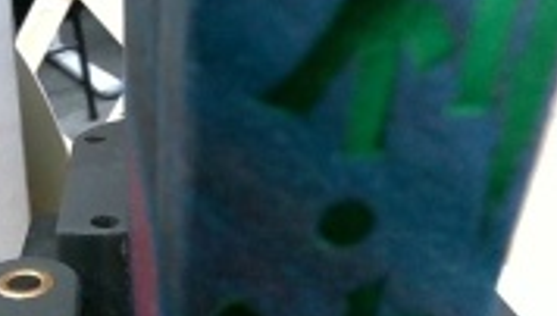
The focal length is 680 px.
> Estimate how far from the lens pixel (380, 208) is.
45 mm
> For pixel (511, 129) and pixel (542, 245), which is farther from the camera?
Pixel (542, 245)
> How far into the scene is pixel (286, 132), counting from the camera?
41 mm
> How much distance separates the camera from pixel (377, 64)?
40 mm
